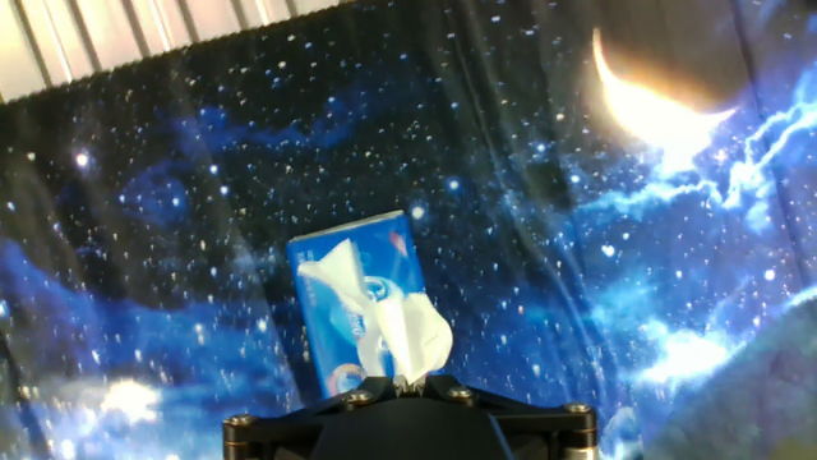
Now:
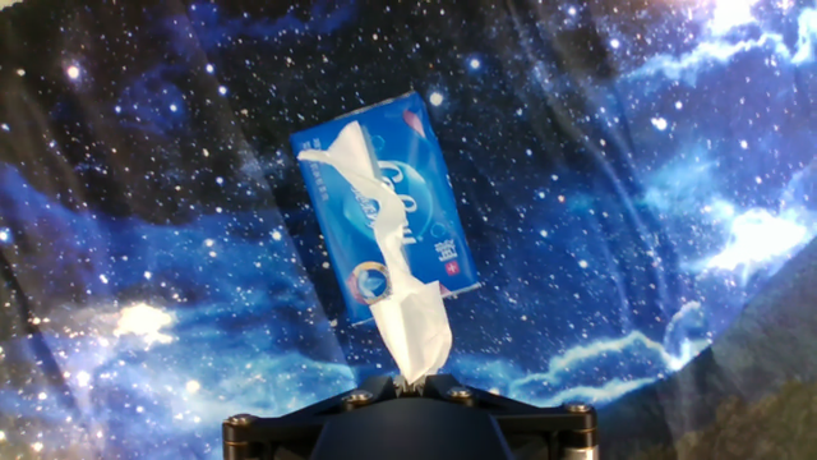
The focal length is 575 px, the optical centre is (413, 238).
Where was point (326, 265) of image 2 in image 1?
[306, 354]
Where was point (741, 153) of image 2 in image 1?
[675, 281]
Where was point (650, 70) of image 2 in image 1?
[603, 204]
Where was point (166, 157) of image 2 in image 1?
[165, 246]
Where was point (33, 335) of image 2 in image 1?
[21, 404]
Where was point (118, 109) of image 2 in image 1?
[122, 198]
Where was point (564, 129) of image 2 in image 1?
[527, 249]
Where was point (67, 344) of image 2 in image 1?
[54, 414]
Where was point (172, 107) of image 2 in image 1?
[175, 201]
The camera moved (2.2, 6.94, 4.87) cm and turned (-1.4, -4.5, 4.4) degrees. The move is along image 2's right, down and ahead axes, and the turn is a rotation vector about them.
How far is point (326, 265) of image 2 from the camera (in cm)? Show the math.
Match in image 1: (306, 354)
Lens distortion: small
With the camera's turn undone = (306, 354) rotated by (1.4, 4.5, -4.4) degrees = (361, 344)
Shift in y = 344 - 265 = 79 px
Pixels from centre = 344 - 238 = 106 px
Depth = (focal length · move down - pixels from centre · move ahead) / shift = (575 · 6.94 - 106 · 4.87) / 79 = (3990.5 - 516.22) / 79 = 3474.28 / 79 = 44.0 cm
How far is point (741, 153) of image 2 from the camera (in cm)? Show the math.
Match in image 1: (675, 281)
Lens distortion: small
With the camera's turn undone = (675, 281) rotated by (1.4, 4.5, -4.4) degrees = (733, 246)
Shift in y = 246 - 153 = 93 px
Pixels from centre = 246 - 238 = 8 px
Depth = (focal length · move down - pixels from centre · move ahead) / shift = (575 · 6.94 - 8 · 4.87) / 93 = (3990.5 - 38.96) / 93 = 3951.54 / 93 = 42.5 cm
